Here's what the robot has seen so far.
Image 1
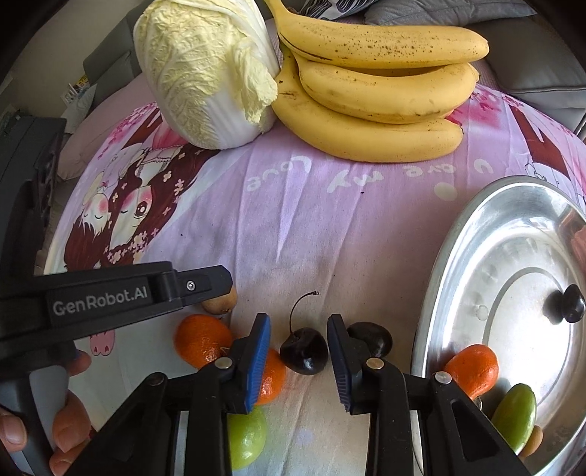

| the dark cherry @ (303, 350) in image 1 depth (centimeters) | 11.2 |
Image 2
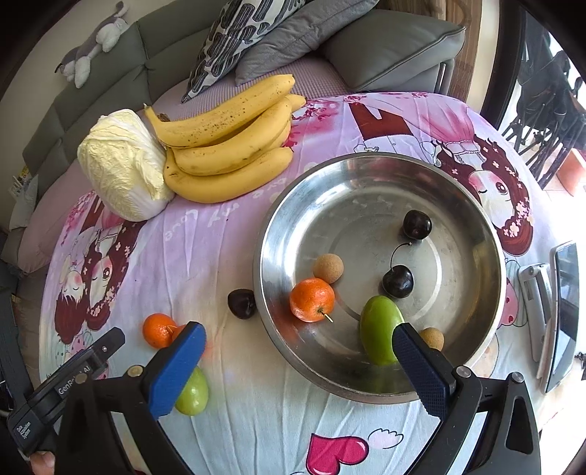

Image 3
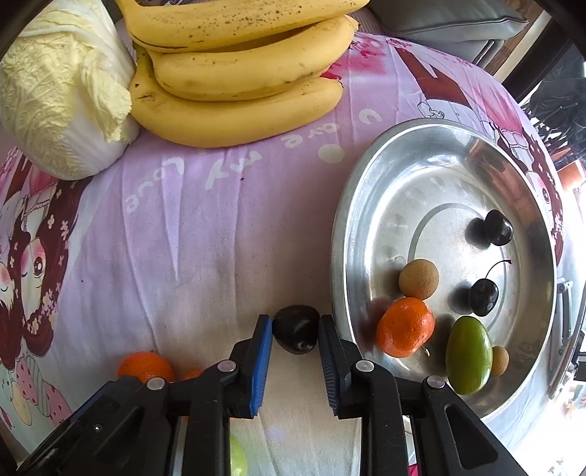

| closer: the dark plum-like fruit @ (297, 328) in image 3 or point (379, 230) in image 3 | dark plum-like fruit @ (297, 328) in image 3 |
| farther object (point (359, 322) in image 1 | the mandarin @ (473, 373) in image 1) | point (359, 322) in image 1 |
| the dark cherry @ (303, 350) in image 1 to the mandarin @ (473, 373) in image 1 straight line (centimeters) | 9.4 |
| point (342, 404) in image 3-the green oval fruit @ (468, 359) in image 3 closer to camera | point (342, 404) in image 3 |
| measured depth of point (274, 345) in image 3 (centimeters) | 13.0 |
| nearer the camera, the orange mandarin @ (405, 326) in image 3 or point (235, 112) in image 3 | orange mandarin @ (405, 326) in image 3 |
